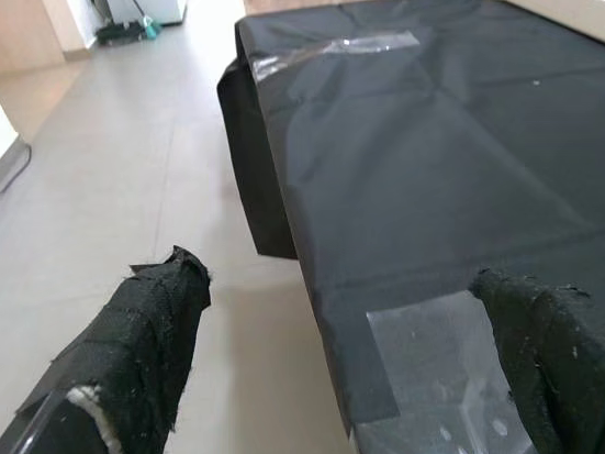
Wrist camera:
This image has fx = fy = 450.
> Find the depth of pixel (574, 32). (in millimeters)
476 mm
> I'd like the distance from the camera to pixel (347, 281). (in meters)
0.220 m
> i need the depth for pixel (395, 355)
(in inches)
7.3 in
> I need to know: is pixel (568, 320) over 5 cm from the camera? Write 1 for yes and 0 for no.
1
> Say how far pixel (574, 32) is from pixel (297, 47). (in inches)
12.0 in
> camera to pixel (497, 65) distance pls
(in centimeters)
41.2 cm
